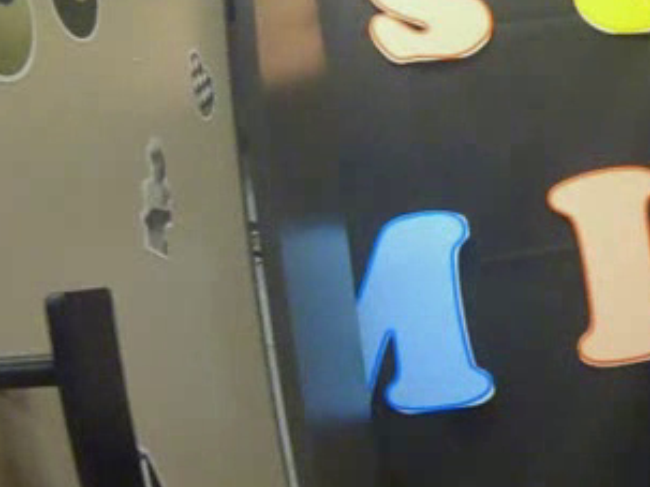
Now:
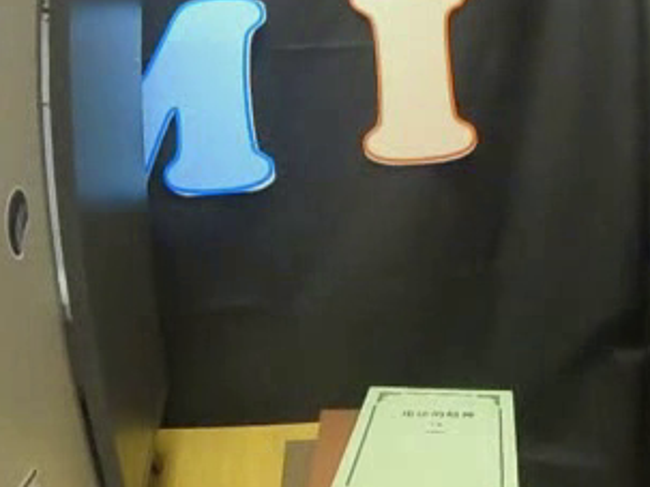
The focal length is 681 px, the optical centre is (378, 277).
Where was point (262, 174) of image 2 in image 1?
[482, 388]
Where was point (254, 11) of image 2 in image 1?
[456, 226]
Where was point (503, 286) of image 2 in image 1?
out of view
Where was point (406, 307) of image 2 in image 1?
out of view
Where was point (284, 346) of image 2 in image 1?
out of view
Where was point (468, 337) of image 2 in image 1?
out of view
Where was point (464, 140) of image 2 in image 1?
out of view
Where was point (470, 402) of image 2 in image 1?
out of view
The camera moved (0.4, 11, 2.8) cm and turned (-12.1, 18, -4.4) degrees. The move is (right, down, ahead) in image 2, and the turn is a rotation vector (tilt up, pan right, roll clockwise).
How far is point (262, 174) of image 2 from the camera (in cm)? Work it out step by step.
In image 1: (482, 388)
Lens distortion: too large to triangulate
Estimated depth ~ 80.2 cm
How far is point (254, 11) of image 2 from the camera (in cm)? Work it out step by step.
In image 1: (456, 226)
Lens distortion: too large to triangulate
Estimated depth ~ 76.7 cm
